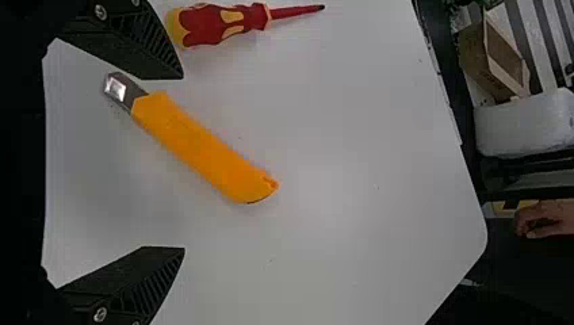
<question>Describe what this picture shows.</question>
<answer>A gripper with black ridged jaws is over a white table holding an orange utility knife and a red and yellow screwdriver, with some clutter and part of a hand off to the right.</answer>
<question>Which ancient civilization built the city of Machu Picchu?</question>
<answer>The Inca</answer>
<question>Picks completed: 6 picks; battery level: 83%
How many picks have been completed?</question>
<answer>6 picks</answer>
<question>Please identify which of pixel 387,272 and pixel 209,169 is nearest the camera. Answer in a sentence.</question>
<answer>The closer one is pixel 209,169.</answer>
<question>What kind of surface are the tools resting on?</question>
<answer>A smooth white tabletop</answer>
<question>In this image, which is closer: pixel 485,188 or pixel 182,222? Answer in a sentence.</question>
<answer>It's pixel 182,222.</answer>
<question>Give me the depth of pixel 401,71. [meters] Tell me briefly.</question>
<answer>0.42 m or so.</answer>
<question>Which object, pixel 406,96 or the knife near 203,148, has more distance to the camera? Answer in a sentence.</question>
<answer>That would be pixel 406,96.</answer>
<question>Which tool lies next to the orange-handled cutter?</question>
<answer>A red and yellow screwdriver lies next to the orange-handled cutter.</answer>
